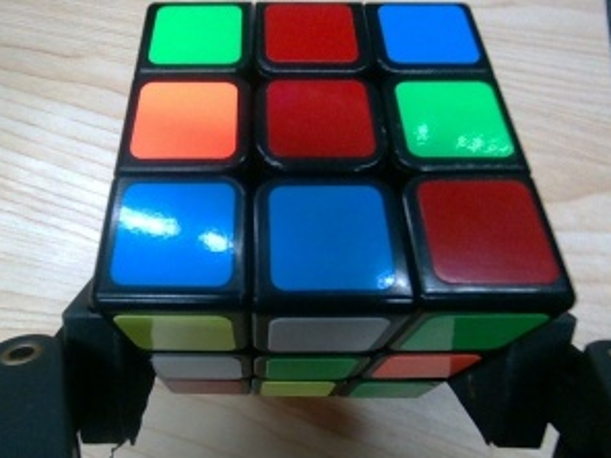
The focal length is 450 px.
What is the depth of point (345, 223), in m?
0.055
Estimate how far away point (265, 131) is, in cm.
6.2
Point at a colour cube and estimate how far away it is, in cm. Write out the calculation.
Pixel: (331, 263)
Edge pixels: (109, 197), (539, 202)
Size in the image = √((539 - 109)² + (202 - 197)²) = 430 px
Actual size ≈ 5.4 cm
Distance = focal length · actual size / size in the image = 450 · 5.4 / 430 = 5.7 cm
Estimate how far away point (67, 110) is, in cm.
18.6
